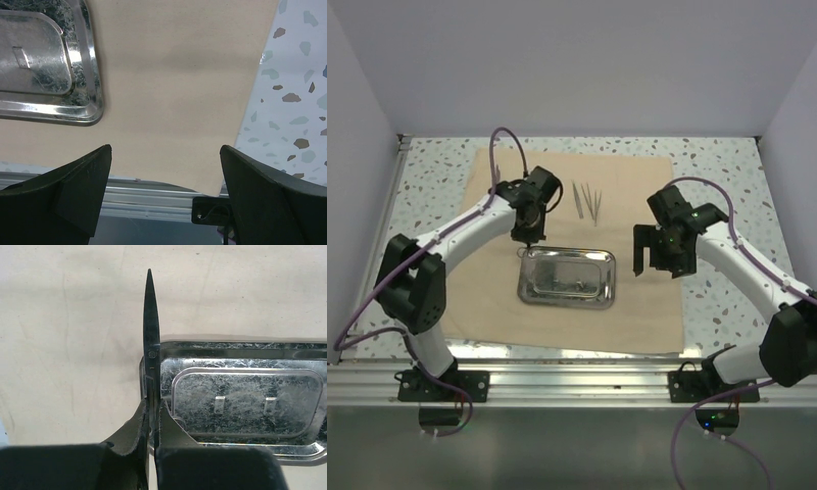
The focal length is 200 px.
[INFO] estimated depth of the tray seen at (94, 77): 23.0 centimeters
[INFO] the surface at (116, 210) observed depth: 38.6 centimeters
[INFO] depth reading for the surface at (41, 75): 23.5 centimeters
